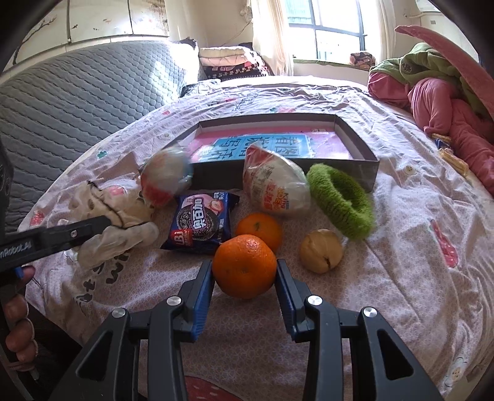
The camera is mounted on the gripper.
**Question:** Suppose one were moved onto the camera's line of sight to the other, both keeping their distances. Which of the orange at (244,263) or the snack packet at (199,227) would do the blocking?
**Answer:** the orange

**Question:** If you cut the picture in two and binned the half without the part of the box at (333,144), which half, right or left, did you bin?
**Answer:** left

